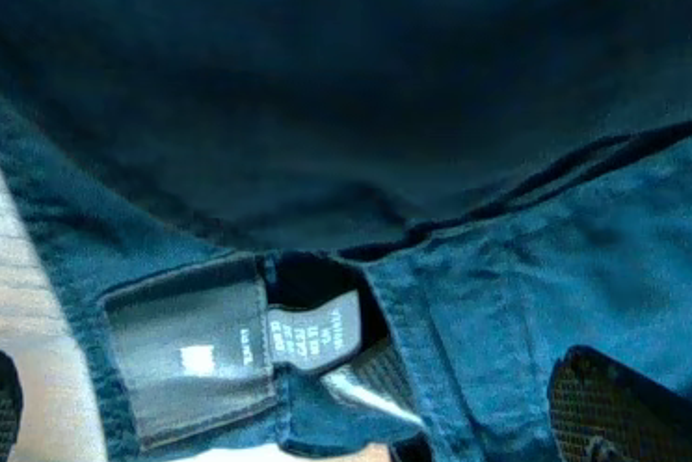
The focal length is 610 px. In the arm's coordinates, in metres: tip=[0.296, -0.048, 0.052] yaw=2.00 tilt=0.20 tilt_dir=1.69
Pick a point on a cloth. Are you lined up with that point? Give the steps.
Cloth: at (462, 60)
Spot straight below the gripper: (235, 170)
Error right in the picture ≈ 0.056 m
Error up in the picture ≈ 0.027 m
Picture right, in the arm's axes = (cos(yaw), sin(yaw)) = (cos(2.00), sin(2.00)) = (-0.416, 0.909)
Picture up, in the arm's axes = (-sin(yaw), cos(yaw)) = (-0.909, -0.416)
Move = error right · picture right + error up · picture up = 0.056 · (-0.416, 0.909) + 0.027 · (-0.909, -0.416) = (-0.048, 0.040) m
Goal = tip + move = (0.296, -0.048) + (-0.048, 0.040) = (0.248, -0.008) m
Length of the move = √((-0.048)² + 0.040²) = 0.062 m
Lined up (within 0.02 m)? 0.062 ≥ 0.02, so no
